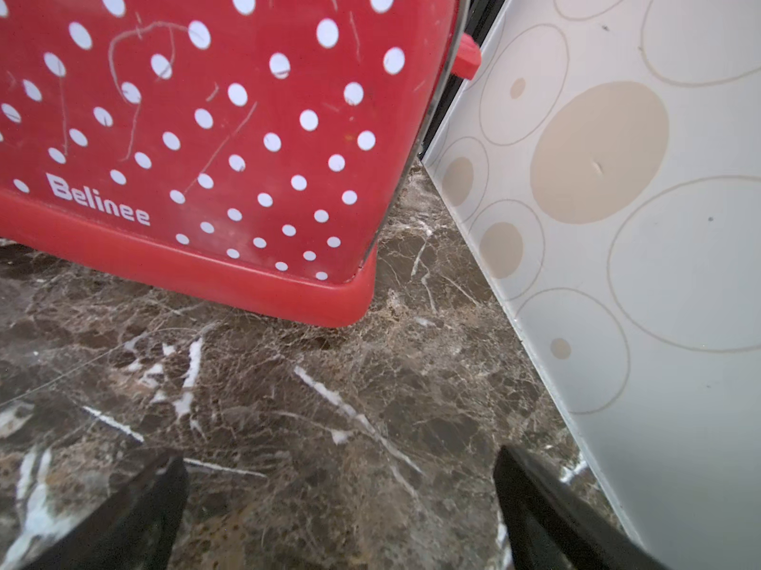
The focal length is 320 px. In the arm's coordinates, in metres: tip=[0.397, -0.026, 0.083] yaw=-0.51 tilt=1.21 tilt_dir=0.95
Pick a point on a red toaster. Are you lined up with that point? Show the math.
Red toaster: pixel (181, 148)
Spot straight below the gripper: (297, 507)
Gap right in the picture ≈ -0.073 m
Gap up in the picture ≈ 0.090 m
Picture right, in the arm's axes = (cos(yaw), sin(yaw)) = (cos(-0.51), sin(-0.51)) = (0.873, -0.488)
Picture up, in the arm's axes = (-sin(yaw), cos(yaw)) = (0.488, 0.873)
Move = gap right × picture right + gap up × picture up = -0.073 × (0.873, -0.488) + 0.090 × (0.488, 0.873) = (-0.020, 0.114) m
New position = tip + move = (0.397, -0.026) + (-0.020, 0.114) = (0.377, 0.088) m
Length of the move = √((-0.020)² + 0.114²) = 0.116 m
Lined up (within 0.02 m)? 0.116 ≥ 0.02, so no
